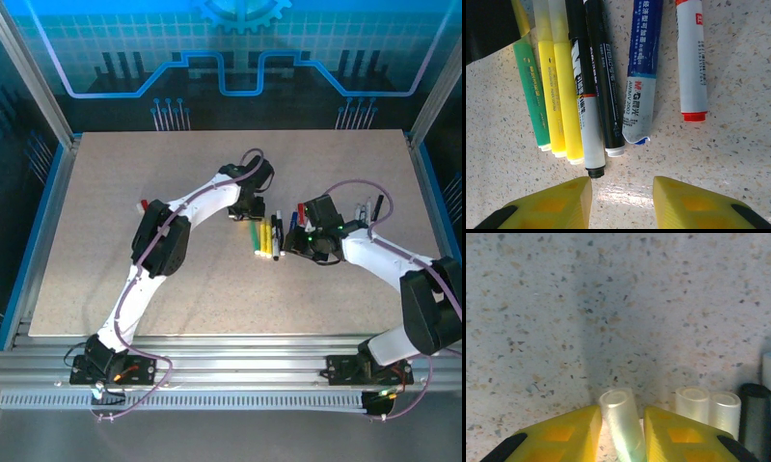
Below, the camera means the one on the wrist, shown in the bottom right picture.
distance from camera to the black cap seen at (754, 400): 8.9 cm
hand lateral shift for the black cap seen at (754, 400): right 6.4 cm
